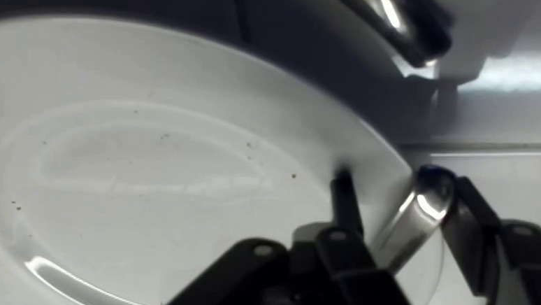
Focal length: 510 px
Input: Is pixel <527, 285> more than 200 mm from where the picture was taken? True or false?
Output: False
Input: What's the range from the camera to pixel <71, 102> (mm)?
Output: 161 mm
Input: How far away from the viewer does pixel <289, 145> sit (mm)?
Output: 158 mm
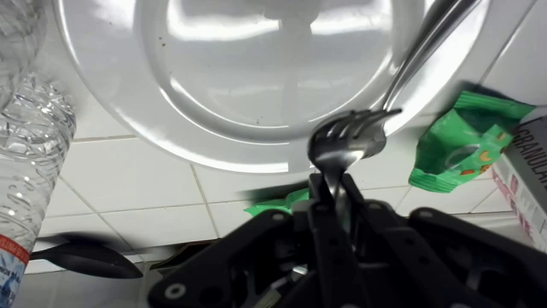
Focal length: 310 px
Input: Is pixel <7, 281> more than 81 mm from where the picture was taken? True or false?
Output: True
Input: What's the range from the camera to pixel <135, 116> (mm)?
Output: 192 mm
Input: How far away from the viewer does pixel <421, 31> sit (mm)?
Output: 173 mm
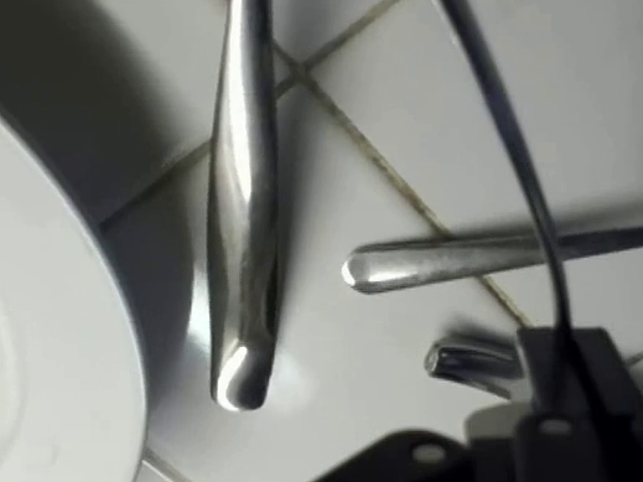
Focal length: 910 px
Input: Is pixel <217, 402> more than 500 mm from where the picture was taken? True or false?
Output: False
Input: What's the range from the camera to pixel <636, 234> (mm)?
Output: 199 mm
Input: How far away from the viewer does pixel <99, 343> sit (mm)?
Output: 212 mm
